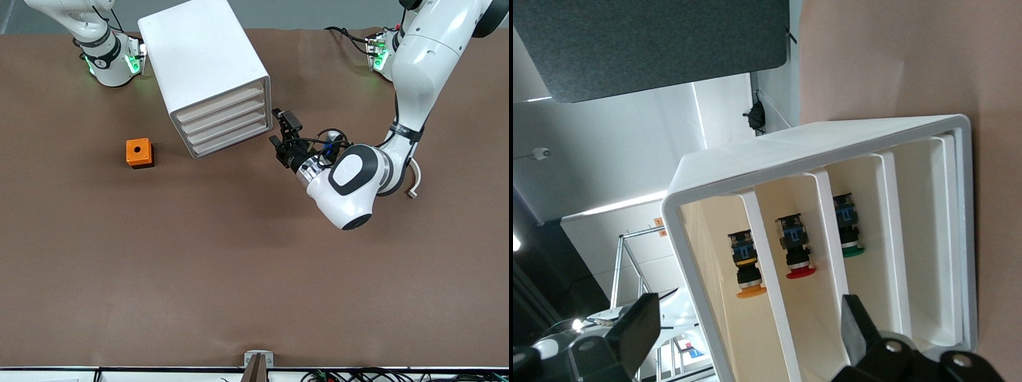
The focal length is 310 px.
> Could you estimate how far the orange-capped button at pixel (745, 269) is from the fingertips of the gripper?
around 0.200 m
